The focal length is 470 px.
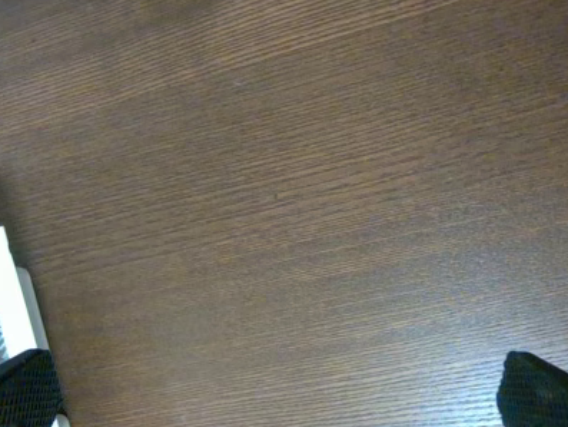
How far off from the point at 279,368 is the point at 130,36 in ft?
0.77

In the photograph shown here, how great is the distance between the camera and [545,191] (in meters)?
0.27

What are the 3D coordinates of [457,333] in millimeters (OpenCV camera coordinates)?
(104, 72, 282)

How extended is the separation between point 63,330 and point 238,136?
0.578ft

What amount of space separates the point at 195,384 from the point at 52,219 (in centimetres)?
14.5

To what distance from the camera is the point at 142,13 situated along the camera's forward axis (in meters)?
0.29

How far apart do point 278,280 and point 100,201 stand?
12.8cm

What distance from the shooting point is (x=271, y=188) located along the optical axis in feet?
0.95

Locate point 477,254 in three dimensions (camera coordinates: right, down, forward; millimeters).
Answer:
(114, 24, 278)

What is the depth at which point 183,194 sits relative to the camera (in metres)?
0.30

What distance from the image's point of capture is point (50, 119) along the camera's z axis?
30.4 centimetres

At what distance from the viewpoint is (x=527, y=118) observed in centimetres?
27.1

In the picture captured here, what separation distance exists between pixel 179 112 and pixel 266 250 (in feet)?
0.34

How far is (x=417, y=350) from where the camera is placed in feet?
0.94

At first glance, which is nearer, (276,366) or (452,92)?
(452,92)

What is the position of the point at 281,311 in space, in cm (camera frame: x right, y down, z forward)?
(-0.2, 6.1, 29.4)

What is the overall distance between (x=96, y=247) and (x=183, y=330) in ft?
0.26

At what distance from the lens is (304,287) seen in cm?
29.1

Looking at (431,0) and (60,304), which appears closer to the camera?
(431,0)

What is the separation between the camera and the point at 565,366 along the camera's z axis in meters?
0.28

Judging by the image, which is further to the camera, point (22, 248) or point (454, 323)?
point (22, 248)
